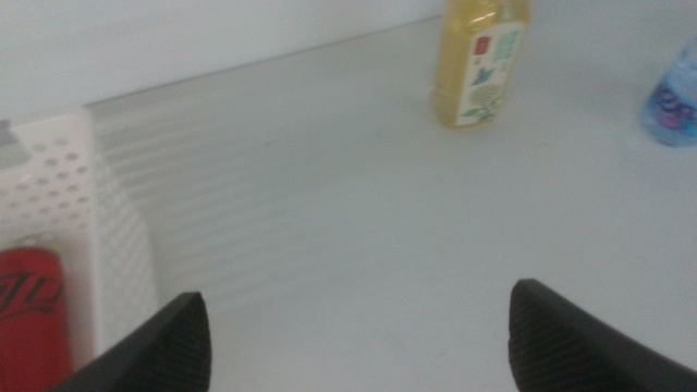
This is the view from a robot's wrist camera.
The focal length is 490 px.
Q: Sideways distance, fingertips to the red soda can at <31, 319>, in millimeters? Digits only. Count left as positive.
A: +222
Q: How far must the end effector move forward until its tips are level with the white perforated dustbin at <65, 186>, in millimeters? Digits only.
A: 261
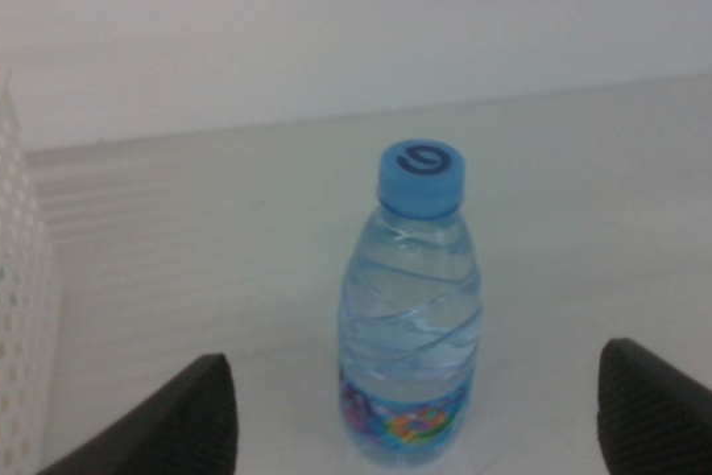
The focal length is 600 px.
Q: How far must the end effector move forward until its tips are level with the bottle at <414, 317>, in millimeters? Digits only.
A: 102
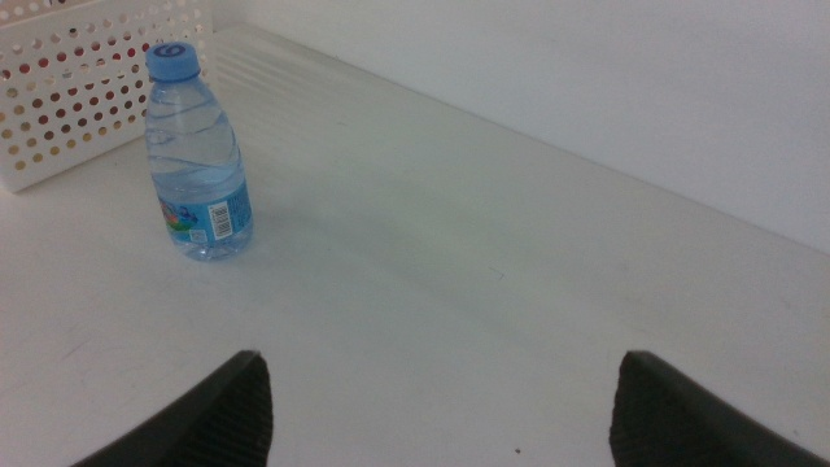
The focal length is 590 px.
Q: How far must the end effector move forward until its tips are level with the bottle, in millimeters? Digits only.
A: 298
